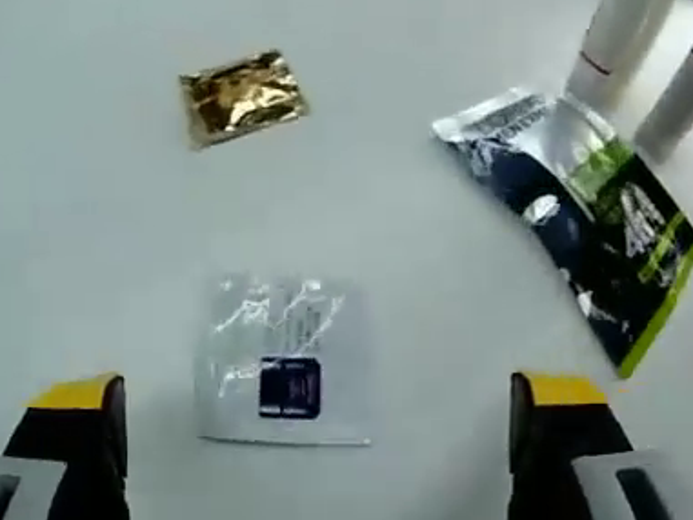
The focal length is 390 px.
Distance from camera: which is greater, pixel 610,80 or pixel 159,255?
That's pixel 610,80.

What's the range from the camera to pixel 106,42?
Around 21.4 centimeters.

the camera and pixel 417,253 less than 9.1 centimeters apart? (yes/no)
no

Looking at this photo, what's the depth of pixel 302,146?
Somewhere near 17.8 centimeters.

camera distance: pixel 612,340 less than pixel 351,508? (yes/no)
no

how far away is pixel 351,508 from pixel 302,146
Best guess: 15.8 centimeters.

